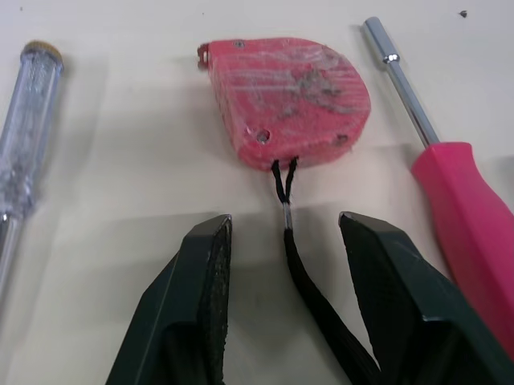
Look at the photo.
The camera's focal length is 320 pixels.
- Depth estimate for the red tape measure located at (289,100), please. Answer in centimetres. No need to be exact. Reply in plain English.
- The z-distance from the camera to the red tape measure located at (289,100) is 12 cm.
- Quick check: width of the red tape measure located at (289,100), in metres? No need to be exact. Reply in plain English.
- The estimated width of the red tape measure located at (289,100) is 0.06 m.
